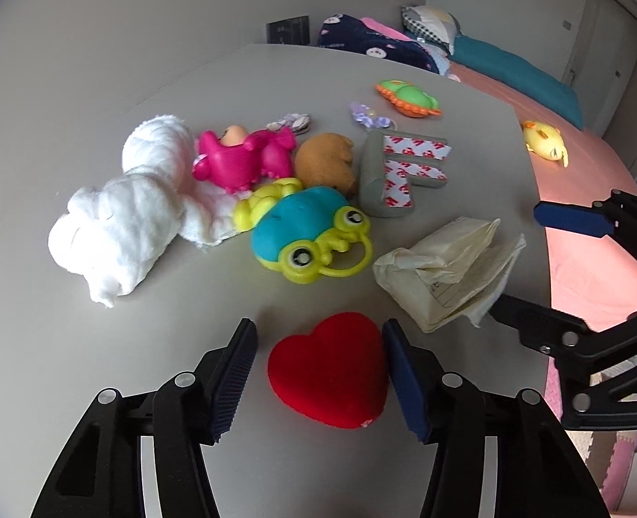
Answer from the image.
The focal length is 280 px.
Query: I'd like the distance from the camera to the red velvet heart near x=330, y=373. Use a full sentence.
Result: The z-distance from the camera to the red velvet heart near x=330, y=373 is 9.3 cm.
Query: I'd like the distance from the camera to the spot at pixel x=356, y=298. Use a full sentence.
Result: The z-distance from the camera to the spot at pixel x=356, y=298 is 13.4 cm.
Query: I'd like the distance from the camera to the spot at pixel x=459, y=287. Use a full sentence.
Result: The z-distance from the camera to the spot at pixel x=459, y=287 is 11.5 cm.
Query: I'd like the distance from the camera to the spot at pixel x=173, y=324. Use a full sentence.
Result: The z-distance from the camera to the spot at pixel x=173, y=324 is 12.2 cm.
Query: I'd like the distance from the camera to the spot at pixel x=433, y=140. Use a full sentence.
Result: The z-distance from the camera to the spot at pixel x=433, y=140 is 16.4 cm.
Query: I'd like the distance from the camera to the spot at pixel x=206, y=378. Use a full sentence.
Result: The z-distance from the camera to the spot at pixel x=206, y=378 is 7.6 cm.
